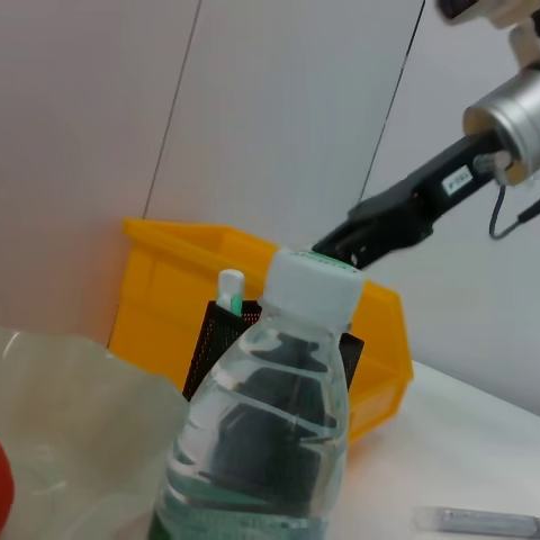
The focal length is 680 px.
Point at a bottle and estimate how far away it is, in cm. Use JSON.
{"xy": [257, 461], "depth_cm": 21.2}
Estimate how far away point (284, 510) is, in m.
0.214
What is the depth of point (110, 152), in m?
0.510
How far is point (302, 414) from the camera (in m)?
0.219
